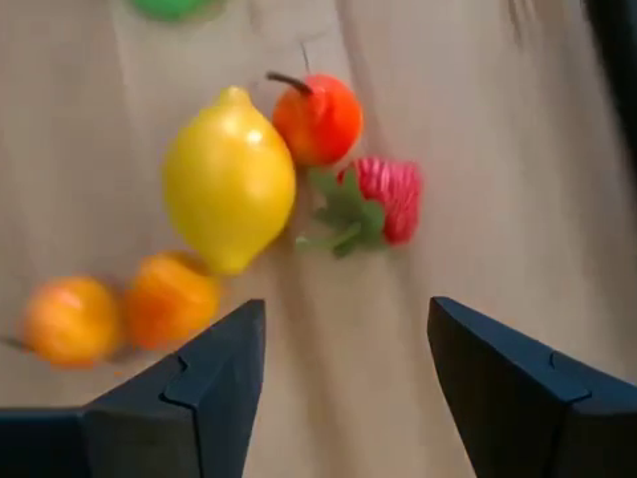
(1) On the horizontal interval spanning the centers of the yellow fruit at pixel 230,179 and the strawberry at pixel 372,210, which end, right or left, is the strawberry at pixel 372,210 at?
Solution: Right.
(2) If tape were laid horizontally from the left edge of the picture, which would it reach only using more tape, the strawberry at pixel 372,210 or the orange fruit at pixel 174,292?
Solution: The strawberry.
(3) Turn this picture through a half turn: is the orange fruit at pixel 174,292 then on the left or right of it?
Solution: Right.
